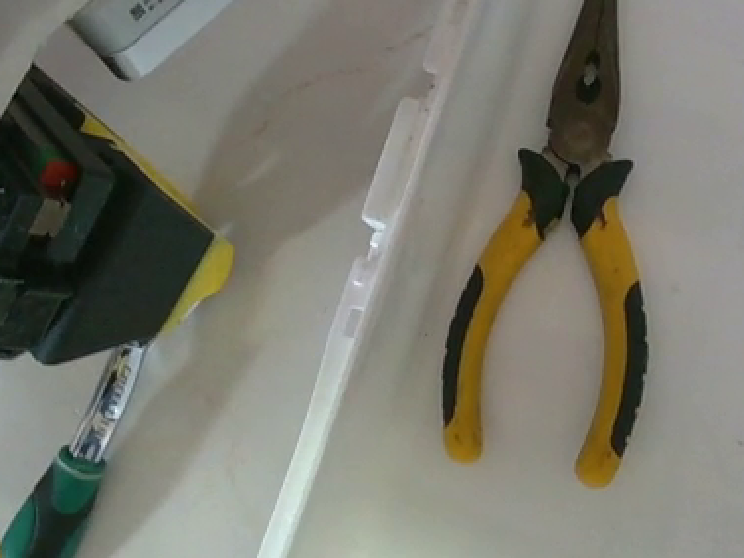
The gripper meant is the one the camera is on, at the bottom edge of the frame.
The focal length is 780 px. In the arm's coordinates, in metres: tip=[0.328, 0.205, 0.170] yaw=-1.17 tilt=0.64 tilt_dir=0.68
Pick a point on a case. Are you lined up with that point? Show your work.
Case: at (341, 376)
Spot straight below the gripper: (483, 458)
Offset right in the picture ≈ -0.028 m
Offset up in the picture ≈ 0.024 m
Picture right, in the arm's axes = (cos(yaw), sin(yaw)) = (cos(-1.17), sin(-1.17)) = (0.390, -0.921)
Picture up, in the arm's axes = (-sin(yaw), cos(yaw)) = (0.921, 0.390)
Move = offset right · picture right + offset up · picture up = -0.028 · (0.390, -0.921) + 0.024 · (0.921, 0.390) = (0.011, 0.035) m
Goal = tip + move = (0.328, 0.205) + (0.011, 0.035) = (0.339, 0.240) m
Distance to move = √(0.011² + 0.035²) = 0.037 m
Lined up (within 0.02 m)? 0.037 ≥ 0.02, so no
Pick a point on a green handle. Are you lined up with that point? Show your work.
Green handle: at (52, 517)
Spot straight below the gripper: (483, 458)
Offset right in the picture ≈ -0.144 m
Offset up in the picture ≈ -0.022 m
Picture right, in the arm's axes = (cos(yaw), sin(yaw)) = (cos(-1.17), sin(-1.17)) = (0.390, -0.921)
Picture up, in the arm's axes = (-sin(yaw), cos(yaw)) = (0.921, 0.390)
Move = offset right · picture right + offset up · picture up = -0.144 · (0.390, -0.921) + (-0.022) · (0.921, 0.390) = (-0.076, 0.124) m
Goal = tip + move = (0.328, 0.205) + (-0.076, 0.124) = (0.252, 0.329) m
Distance to move = √((-0.076)² + 0.124²) = 0.145 m
Lined up (within 0.02 m)? 0.145 ≥ 0.02, so no
